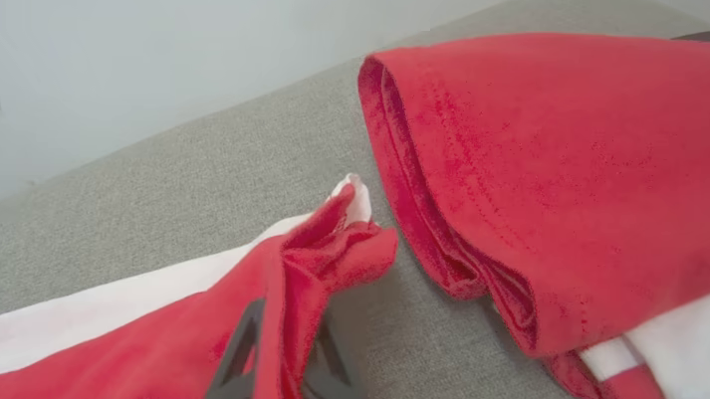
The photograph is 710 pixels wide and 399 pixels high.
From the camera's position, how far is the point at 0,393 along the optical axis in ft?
0.55

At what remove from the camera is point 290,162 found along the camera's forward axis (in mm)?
249

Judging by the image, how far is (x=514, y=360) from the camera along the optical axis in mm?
158

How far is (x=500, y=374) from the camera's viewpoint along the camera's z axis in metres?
0.15
